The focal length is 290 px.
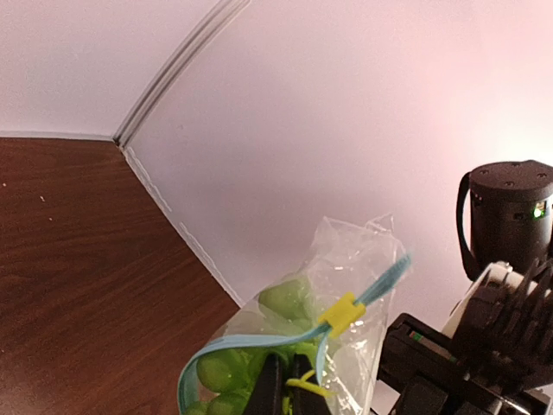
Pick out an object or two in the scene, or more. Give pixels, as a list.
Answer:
- light blue zipper (384, 281)
- yellow slider (343, 312)

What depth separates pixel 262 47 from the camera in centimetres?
48.0

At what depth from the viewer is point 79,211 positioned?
0.34 m

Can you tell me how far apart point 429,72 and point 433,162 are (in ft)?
0.52

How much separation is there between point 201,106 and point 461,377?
560mm

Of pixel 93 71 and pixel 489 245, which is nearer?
pixel 489 245

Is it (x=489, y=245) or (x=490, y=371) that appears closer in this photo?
(x=490, y=371)

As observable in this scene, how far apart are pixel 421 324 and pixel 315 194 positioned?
370 mm

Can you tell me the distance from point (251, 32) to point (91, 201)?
41.6cm

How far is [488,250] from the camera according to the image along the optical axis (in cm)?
14.0

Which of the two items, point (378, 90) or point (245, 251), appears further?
point (245, 251)

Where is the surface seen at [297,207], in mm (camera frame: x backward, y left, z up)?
(-500, -24, 14)

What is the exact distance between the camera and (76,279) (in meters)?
0.27

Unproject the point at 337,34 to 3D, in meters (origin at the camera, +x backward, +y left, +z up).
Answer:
(-0.444, -0.096, 0.325)

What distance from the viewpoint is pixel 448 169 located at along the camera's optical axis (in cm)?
43.2

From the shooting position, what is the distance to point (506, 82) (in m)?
0.38

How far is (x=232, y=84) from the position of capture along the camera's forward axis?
19.73 inches

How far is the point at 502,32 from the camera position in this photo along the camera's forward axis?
1.174 feet
